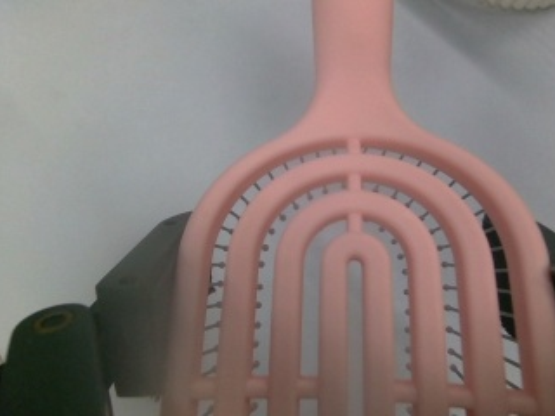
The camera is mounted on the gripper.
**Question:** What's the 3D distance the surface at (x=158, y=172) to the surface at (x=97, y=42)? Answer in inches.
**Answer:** roughly 3.7 inches

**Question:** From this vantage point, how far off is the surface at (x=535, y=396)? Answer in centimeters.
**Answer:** roughly 6.1 centimeters

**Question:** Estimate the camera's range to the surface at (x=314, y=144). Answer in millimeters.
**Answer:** roughly 80 millimeters

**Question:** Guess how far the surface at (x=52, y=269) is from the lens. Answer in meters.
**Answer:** roughly 0.210 meters

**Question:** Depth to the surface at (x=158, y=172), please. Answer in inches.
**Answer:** roughly 8.4 inches

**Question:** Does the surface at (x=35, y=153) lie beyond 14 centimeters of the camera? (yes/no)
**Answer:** yes

